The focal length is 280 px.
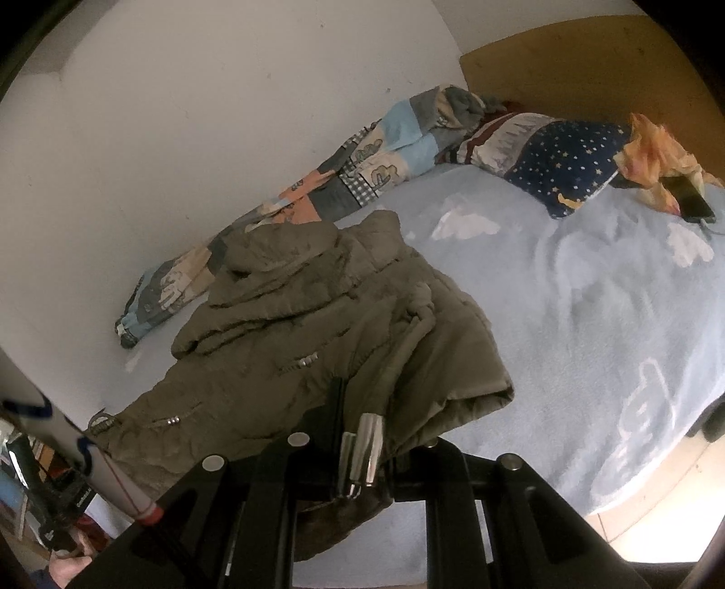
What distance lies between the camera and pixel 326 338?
333mm

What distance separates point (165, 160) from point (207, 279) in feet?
2.56

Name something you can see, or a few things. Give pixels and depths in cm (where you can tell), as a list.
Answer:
- star-print pillow (562,167): 37.3 cm
- phone (691,199)
- orange cloth (657,159)
- wooden headboard (589,67)

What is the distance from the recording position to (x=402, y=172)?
74.2cm

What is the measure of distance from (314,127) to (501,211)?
986 millimetres

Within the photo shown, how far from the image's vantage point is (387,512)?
187 millimetres

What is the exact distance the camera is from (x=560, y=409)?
177 mm

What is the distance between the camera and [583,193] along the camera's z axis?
0.34 metres

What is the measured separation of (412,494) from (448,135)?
91.6cm

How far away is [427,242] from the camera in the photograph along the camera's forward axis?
0.46 meters

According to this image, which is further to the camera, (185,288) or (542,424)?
(185,288)

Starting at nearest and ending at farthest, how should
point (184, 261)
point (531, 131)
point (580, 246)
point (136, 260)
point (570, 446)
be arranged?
point (570, 446), point (580, 246), point (531, 131), point (184, 261), point (136, 260)

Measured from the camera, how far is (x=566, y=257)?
28.2 cm

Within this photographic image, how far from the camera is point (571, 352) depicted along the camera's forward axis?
0.20 meters

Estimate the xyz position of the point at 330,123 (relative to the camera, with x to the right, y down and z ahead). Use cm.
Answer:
(-12.3, -83.9, 103.5)

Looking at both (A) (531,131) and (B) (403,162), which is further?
(B) (403,162)

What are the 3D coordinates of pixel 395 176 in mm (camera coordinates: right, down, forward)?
(111, -399, 748)

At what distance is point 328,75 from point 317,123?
0.24 metres
